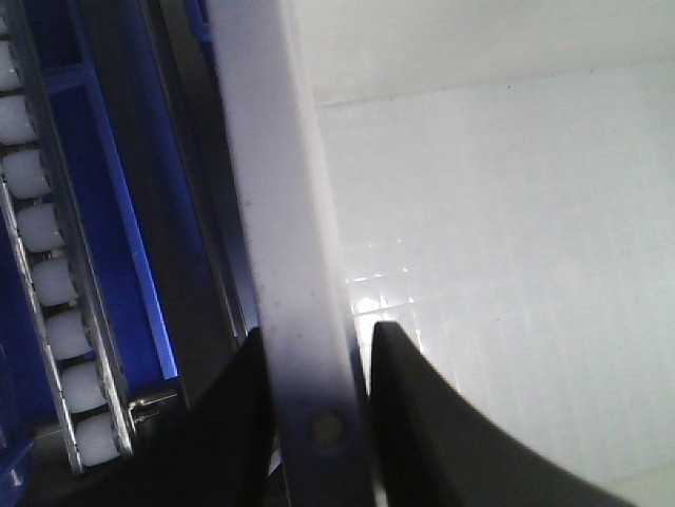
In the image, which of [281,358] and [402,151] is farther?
[402,151]

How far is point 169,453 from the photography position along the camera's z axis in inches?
2.74

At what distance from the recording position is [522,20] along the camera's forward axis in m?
0.255

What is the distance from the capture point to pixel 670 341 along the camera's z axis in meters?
0.293

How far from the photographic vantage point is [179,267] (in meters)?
0.326

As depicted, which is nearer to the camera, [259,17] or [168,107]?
[259,17]

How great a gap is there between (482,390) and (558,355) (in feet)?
0.176

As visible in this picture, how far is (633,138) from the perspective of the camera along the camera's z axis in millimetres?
339

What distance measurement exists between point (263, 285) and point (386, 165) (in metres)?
0.239

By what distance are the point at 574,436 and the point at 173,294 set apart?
260 millimetres

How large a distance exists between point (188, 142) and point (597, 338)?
0.285 metres

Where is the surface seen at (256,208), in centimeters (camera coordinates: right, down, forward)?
(-1.1, -0.3, 8.7)

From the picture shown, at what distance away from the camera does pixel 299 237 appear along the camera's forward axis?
86 millimetres

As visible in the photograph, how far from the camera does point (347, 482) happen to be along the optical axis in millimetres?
84

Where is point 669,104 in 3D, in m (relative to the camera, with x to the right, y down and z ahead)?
(0.209, -0.076, 0.316)

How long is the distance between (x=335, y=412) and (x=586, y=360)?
29.3cm

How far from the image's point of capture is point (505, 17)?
249mm

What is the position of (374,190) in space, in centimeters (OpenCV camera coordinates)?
(3.0, -2.4, 31.5)

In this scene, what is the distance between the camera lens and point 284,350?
0.084 metres

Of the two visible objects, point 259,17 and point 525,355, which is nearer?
point 259,17
